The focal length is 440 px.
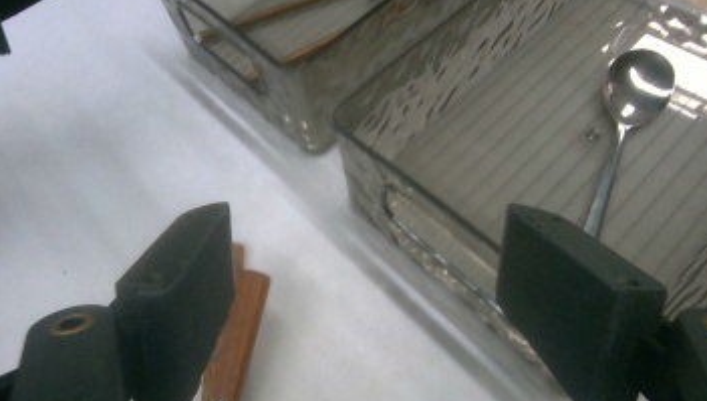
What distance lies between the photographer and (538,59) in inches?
11.63

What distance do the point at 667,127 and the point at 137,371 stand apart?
301 mm

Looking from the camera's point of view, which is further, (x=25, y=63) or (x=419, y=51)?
(x=25, y=63)

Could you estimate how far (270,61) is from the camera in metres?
0.211

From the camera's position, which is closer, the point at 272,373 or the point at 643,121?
the point at 272,373

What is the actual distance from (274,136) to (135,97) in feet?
0.376

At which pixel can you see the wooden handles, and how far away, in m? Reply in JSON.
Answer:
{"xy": [232, 347], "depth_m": 0.193}

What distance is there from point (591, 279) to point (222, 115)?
0.265m

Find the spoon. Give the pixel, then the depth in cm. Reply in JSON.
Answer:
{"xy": [627, 111], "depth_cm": 26.1}

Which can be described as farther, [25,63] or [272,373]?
[25,63]

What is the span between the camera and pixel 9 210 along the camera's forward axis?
0.270 m

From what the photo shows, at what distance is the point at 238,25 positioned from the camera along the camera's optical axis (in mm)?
328

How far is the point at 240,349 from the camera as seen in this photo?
193 mm

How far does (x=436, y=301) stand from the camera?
0.226 meters

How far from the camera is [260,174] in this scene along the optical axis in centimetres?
27.0

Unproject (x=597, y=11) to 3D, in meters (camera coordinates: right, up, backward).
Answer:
(0.168, 0.131, -0.312)

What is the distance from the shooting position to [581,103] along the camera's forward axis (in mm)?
276

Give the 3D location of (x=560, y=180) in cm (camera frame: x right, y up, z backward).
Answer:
(11.6, 1.1, -25.2)

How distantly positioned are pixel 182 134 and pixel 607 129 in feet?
0.873
